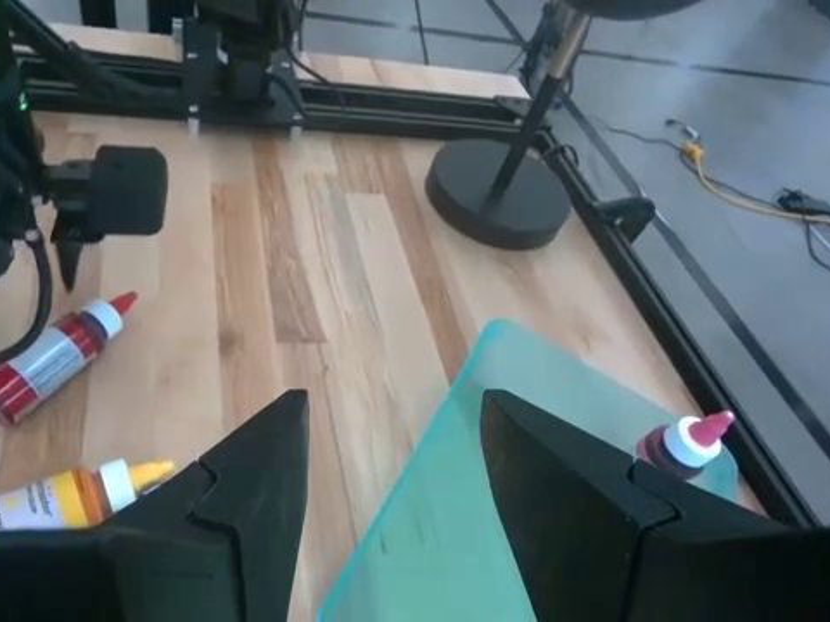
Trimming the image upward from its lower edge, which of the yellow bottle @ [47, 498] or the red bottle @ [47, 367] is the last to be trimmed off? The red bottle.
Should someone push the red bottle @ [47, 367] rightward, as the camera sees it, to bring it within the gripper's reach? Yes.
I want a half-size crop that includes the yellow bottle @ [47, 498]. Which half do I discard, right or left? Right.
